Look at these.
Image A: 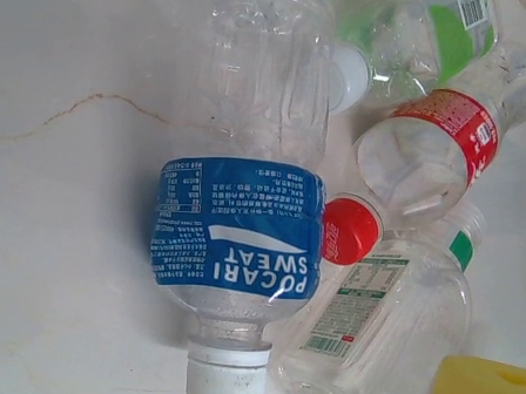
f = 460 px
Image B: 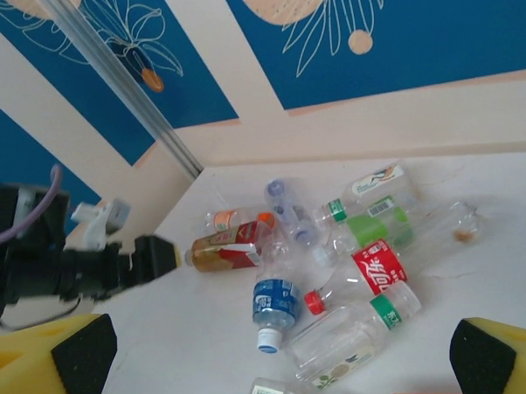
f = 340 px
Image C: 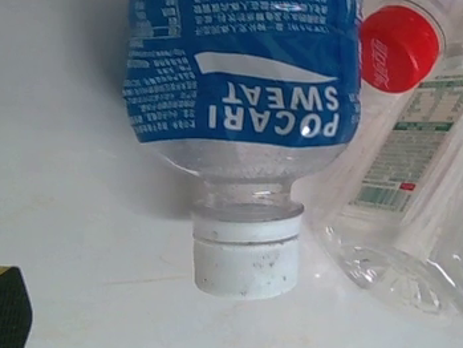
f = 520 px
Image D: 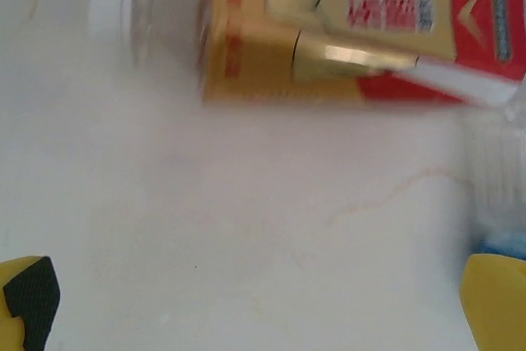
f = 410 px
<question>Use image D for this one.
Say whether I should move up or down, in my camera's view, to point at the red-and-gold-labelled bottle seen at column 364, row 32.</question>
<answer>up</answer>
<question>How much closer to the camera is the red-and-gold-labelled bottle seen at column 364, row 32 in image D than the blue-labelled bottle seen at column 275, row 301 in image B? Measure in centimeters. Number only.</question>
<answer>30</answer>
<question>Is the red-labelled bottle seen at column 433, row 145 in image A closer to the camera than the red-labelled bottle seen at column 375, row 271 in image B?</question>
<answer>Yes.</answer>
